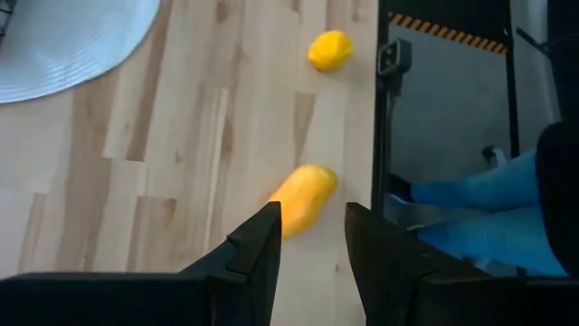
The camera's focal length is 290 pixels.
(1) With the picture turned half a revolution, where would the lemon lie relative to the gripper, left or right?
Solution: left
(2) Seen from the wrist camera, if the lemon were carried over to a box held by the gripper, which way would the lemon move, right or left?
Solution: left
